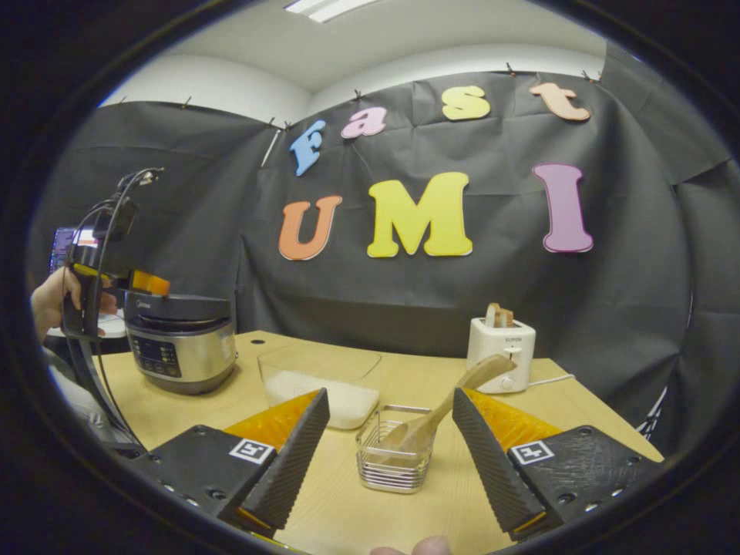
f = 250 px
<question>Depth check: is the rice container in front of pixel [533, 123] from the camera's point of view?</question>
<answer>Yes.</answer>
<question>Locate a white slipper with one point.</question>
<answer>No white slipper in view, so I can't say.</answer>
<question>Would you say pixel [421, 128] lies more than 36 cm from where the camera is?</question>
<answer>Yes.</answer>
